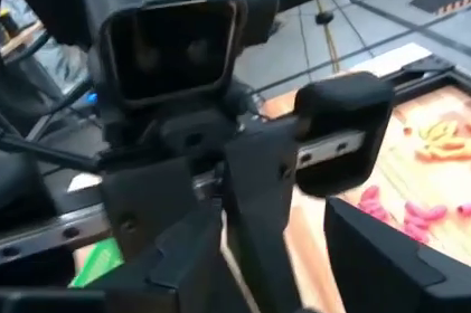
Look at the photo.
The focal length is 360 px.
What distance is the stray pink crayon located at (x=470, y=209) from the robot's fingertips (meters)? No need to be exact. Return JSON.
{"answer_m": 0.36}
